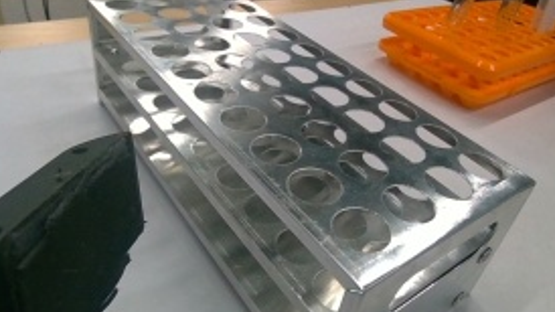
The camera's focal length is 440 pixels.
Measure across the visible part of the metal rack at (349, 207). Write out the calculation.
Real size ~ 12.1 cm
Opposite edges: (211, 254), (335, 57)
Size in pixels = sqrt((335 - 211)**2 + (254 - 57)**2) = 233 px
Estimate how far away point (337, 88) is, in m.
0.216
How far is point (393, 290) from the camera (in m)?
0.135
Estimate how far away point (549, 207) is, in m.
0.288
